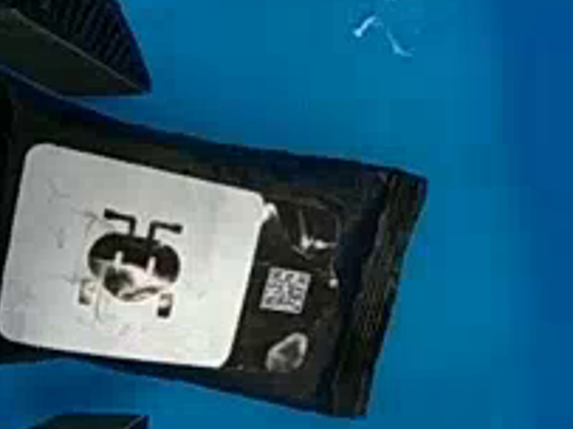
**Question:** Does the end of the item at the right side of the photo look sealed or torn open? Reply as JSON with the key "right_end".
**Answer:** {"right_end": "sealed"}

**Question:** In this picture, how far from the camera is the point at [526, 272]?
**Answer:** Maybe 22.3 cm.

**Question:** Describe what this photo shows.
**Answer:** A shiny black packet lies on a plain blue surface, running in from the left side. It has a large white label with a dark, bug-like design, and a small square code printed beside it. Dark gripper fingers show at the upper left and lower left edges.

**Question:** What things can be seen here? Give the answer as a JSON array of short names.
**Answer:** ["black packet with white label", "blue surface", "dark gripper fingers"]

